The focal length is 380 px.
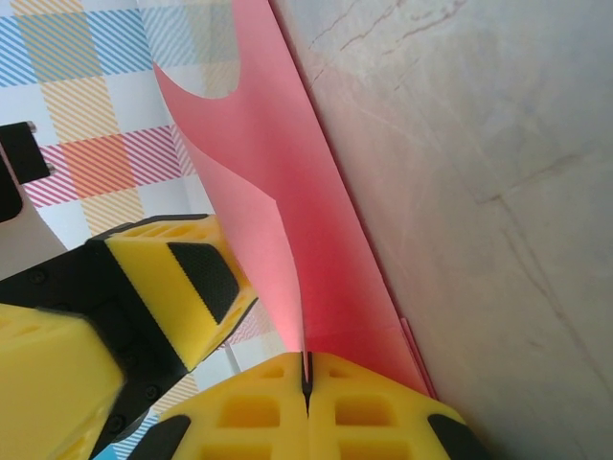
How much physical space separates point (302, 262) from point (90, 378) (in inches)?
2.10

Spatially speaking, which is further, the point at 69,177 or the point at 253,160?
the point at 69,177

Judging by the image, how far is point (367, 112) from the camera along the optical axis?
0.07 m

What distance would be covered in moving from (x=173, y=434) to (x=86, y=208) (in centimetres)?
62.8

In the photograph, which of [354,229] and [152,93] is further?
[152,93]

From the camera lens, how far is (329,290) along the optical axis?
0.09m

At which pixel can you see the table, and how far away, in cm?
(498,144), 4.5 cm

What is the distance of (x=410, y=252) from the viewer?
69 mm

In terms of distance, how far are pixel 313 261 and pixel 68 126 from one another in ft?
1.99

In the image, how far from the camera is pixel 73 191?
0.58 m

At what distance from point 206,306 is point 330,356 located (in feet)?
0.16

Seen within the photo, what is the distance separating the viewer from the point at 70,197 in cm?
58.1

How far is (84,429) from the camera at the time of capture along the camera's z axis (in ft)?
0.25

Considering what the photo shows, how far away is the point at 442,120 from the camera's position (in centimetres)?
5.3

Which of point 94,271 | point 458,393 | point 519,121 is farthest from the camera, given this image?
point 94,271

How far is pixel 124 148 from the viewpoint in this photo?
1.944ft

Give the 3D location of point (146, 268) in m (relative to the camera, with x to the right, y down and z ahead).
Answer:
(-0.052, 0.013, 0.126)

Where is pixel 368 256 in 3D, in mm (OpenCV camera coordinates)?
(14, 5, 82)
